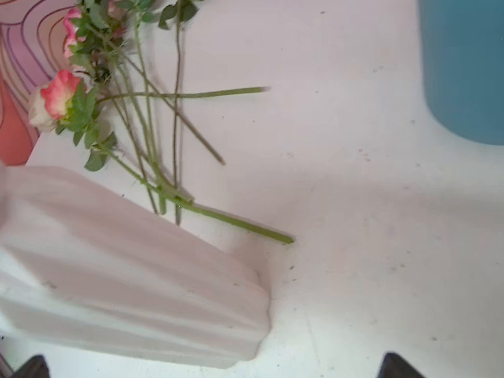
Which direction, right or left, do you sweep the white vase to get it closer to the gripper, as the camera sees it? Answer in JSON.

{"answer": "right"}

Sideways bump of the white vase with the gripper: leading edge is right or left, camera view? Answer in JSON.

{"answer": "left"}

